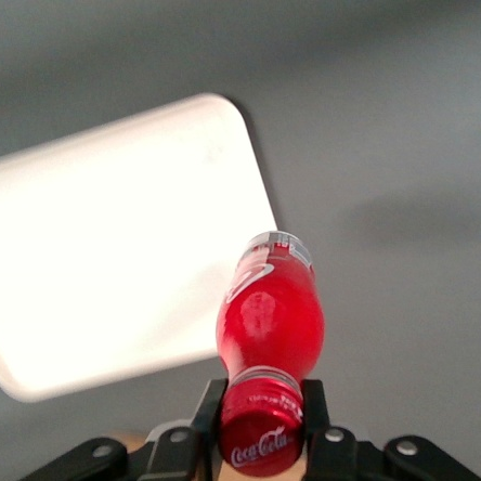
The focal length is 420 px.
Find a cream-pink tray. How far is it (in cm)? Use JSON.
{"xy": [76, 270], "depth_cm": 46.0}
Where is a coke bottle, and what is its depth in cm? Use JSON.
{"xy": [267, 325], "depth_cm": 16.8}
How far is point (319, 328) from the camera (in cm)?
18.6
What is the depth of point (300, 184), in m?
0.431
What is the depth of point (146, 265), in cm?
45.8
